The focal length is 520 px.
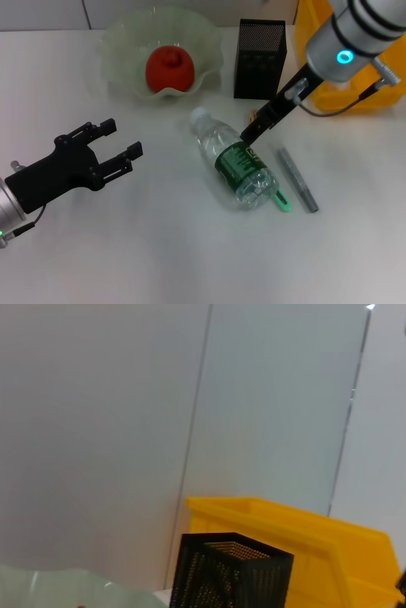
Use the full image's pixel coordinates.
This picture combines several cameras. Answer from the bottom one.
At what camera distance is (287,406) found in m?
0.757

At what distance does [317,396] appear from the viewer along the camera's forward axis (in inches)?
32.17

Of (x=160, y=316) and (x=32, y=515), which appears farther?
(x=160, y=316)

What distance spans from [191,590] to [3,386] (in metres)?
0.227

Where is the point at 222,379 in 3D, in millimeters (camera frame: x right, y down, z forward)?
(23, -93, 636)

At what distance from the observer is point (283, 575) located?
0.436 m

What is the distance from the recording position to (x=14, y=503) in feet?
1.479

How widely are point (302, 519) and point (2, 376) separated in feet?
1.267

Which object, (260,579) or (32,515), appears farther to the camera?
(32,515)

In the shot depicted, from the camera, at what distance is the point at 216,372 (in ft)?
2.053

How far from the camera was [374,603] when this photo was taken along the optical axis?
0.562 meters

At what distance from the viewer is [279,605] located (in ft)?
1.445

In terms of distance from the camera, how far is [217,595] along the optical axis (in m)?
0.410

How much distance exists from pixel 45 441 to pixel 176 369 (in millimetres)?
175

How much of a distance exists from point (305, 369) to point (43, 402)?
0.436m

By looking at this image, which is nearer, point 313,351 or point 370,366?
point 313,351

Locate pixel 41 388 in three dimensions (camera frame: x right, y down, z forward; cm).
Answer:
(-13.9, -5.9, 45.4)
